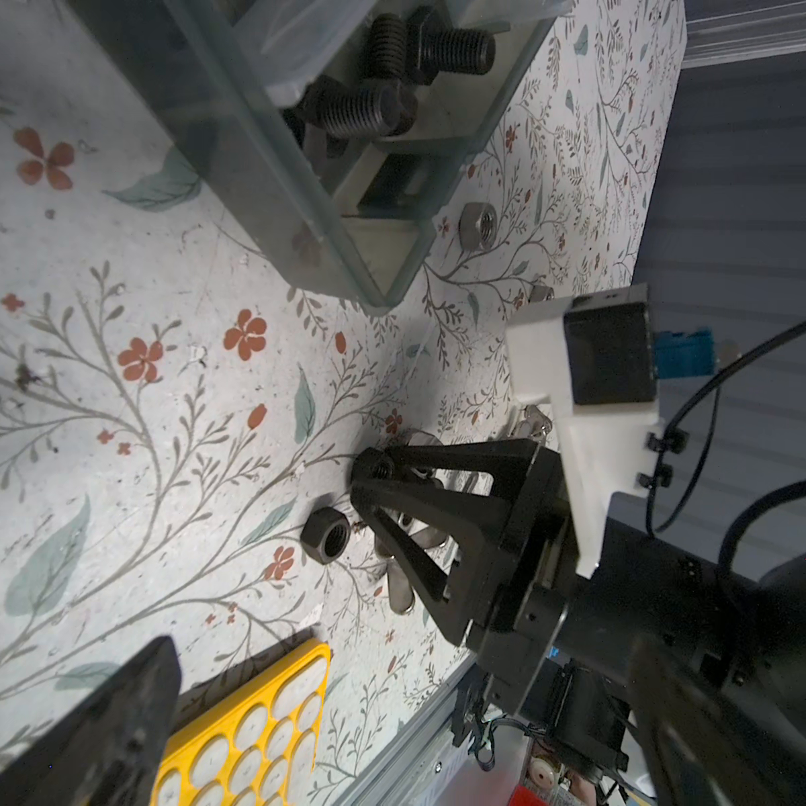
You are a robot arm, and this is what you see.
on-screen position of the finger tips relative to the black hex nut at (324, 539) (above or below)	Below.
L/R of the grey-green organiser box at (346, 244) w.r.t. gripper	Left.
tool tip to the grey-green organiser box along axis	0.065 metres.
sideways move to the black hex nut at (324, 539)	Left 0.033 metres.
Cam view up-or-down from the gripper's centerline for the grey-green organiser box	Up.
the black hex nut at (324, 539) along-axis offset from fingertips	0.093 metres.
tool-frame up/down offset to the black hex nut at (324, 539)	Down 0.053 metres.
